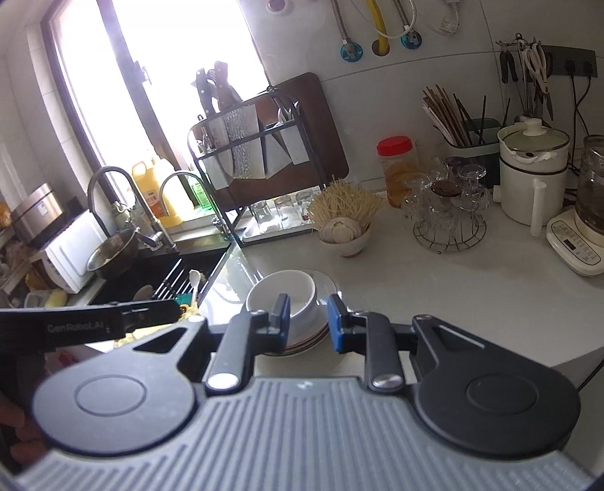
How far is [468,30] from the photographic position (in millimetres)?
478

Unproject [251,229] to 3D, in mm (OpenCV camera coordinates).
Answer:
(-166, -5, 845)

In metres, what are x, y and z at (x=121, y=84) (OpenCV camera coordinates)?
(-0.795, -0.633, 0.884)

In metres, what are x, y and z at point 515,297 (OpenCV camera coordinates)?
(0.354, 0.112, 0.364)

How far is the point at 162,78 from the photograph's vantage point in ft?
2.697

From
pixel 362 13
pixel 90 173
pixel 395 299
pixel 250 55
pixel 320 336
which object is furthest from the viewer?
pixel 90 173

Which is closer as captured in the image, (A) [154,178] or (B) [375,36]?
(B) [375,36]

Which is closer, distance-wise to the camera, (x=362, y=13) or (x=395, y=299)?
(x=395, y=299)

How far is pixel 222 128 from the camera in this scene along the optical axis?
617 mm

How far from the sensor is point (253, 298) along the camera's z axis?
46.8 cm

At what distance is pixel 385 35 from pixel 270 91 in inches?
11.81

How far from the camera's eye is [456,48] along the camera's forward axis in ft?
1.701

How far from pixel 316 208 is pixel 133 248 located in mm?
858

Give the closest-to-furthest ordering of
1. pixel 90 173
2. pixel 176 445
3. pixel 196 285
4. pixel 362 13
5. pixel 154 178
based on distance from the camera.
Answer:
pixel 176 445, pixel 362 13, pixel 196 285, pixel 154 178, pixel 90 173

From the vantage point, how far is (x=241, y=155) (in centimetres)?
65.5

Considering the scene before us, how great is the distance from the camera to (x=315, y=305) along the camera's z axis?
42.9cm

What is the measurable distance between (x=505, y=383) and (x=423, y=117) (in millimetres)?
739

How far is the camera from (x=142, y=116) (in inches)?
36.54

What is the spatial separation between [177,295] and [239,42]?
840 mm

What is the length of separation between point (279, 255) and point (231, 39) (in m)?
0.672

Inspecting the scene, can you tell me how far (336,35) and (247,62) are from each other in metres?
0.289

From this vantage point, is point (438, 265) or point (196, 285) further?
point (196, 285)

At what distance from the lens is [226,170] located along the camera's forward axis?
683mm
